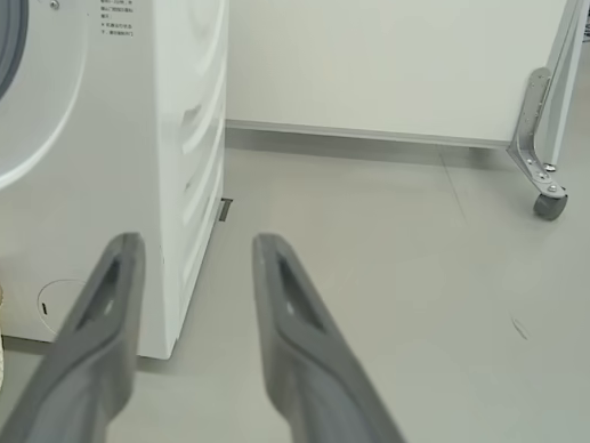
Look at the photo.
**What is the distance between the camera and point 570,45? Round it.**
107 centimetres, roughly.

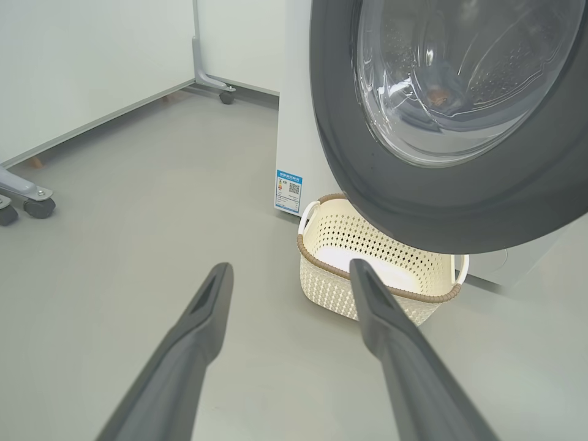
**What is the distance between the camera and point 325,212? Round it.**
63 centimetres, roughly.

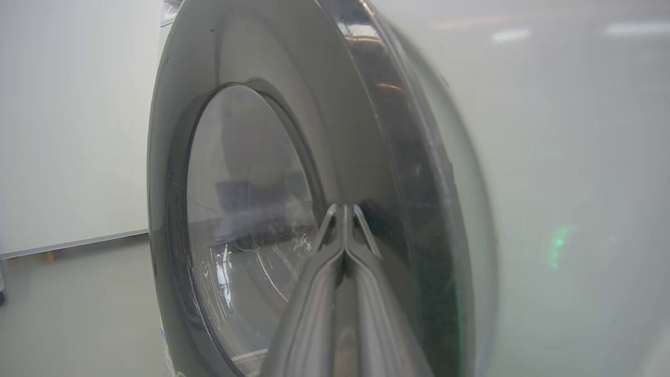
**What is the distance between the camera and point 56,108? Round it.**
74 centimetres, roughly.

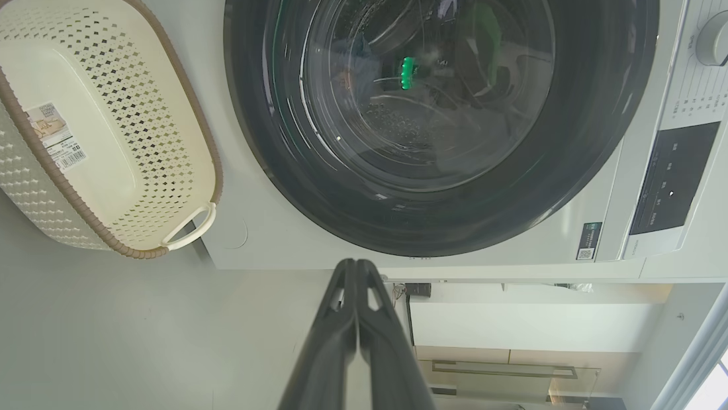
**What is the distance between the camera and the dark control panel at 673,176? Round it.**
37 centimetres, roughly.

